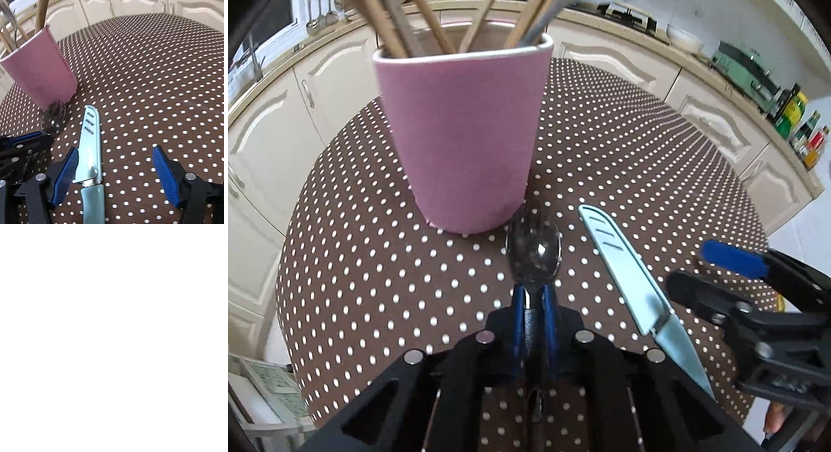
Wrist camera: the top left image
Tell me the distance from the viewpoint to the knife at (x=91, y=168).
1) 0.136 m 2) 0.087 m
1
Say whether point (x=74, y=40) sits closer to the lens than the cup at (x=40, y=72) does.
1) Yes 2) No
2
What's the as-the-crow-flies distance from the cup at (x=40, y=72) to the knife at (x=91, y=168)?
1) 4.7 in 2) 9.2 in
1
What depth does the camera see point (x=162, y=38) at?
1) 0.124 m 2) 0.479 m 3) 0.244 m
3
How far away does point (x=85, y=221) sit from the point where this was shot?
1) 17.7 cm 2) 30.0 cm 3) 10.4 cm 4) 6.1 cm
3
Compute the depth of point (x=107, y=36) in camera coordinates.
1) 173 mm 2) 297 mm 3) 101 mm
2
